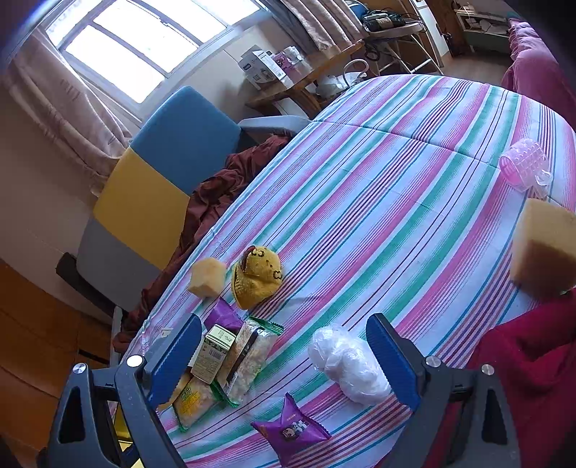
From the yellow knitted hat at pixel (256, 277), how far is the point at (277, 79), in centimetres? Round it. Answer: 106
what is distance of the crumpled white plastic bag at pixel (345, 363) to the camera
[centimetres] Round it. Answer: 14
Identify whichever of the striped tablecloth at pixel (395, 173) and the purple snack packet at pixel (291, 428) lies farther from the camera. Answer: striped tablecloth
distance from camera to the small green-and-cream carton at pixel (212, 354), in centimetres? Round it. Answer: 22
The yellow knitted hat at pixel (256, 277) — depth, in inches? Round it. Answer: 10
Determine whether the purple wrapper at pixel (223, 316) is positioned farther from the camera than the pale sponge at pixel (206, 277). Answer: no
